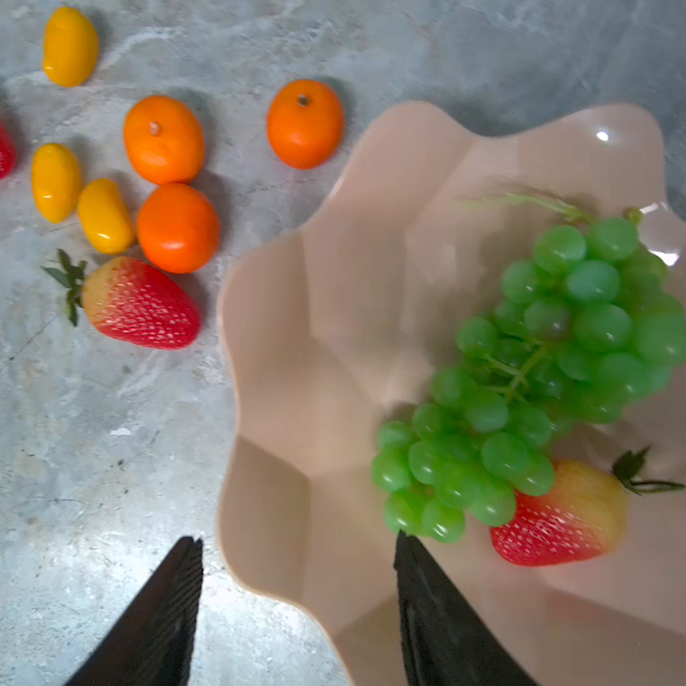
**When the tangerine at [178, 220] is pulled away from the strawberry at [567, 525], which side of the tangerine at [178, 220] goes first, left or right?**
left

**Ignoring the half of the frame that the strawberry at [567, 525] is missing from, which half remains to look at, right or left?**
right

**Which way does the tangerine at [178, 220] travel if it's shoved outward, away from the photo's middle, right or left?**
left

